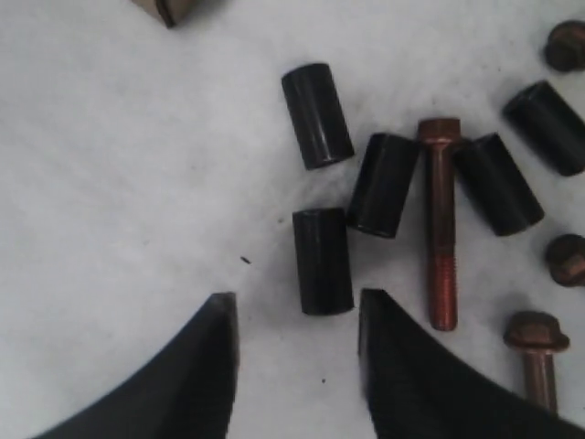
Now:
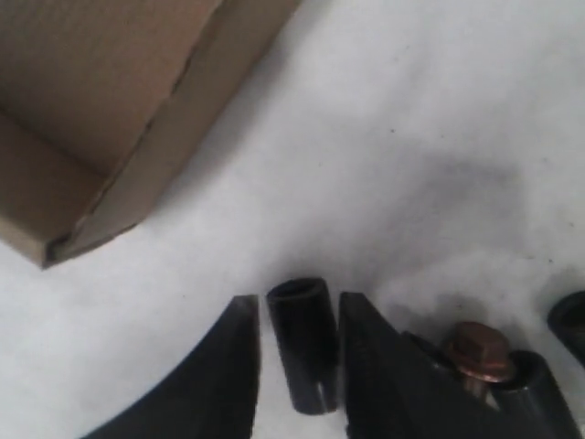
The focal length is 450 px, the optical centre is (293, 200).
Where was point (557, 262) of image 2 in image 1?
[505, 70]
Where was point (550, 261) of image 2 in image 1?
[499, 69]
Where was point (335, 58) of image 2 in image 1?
out of view
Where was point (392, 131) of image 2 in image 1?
out of view
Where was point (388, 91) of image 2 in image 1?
out of view
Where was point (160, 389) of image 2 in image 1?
on the gripper
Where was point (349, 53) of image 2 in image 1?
out of view
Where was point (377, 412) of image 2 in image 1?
on the gripper
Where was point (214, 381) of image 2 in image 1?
on the gripper
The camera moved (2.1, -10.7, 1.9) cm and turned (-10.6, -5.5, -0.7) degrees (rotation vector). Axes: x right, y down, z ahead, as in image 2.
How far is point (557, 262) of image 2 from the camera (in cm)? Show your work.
Same point in image 1: (505, 70)
Lens distortion: small
Corrected for the turn = (505, 70) rotated by (10.6, 5.5, 0.7) degrees = (582, -34)
Parallax in y = -34 − 262 = -296 px
Pixels from centre = -34 − 200 = -234 px
Depth = (focal length × move down − pixels from centre × move ahead) ÷ parallax = (450 × (-10.7) − (-234) × 1.9) ÷ (-296) = (-4815 − (-444.6)) ÷ (-296) = -4370.4 ÷ (-296) = 14.8 cm
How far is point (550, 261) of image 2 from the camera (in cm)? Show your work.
Same point in image 1: (499, 69)
Lens distortion: small
Corrected for the turn = (499, 69) rotated by (10.6, 5.5, 0.7) degrees = (575, -35)
Parallax in y = -35 − 261 = -296 px
Pixels from centre = -35 − 200 = -235 px
Depth = (focal length × move down − pixels from centre × move ahead) ÷ parallax = (450 × (-10.7) − (-235) × 1.9) ÷ (-296) = (-4815 − (-446.5)) ÷ (-296) = -4368.5 ÷ (-296) = 14.8 cm
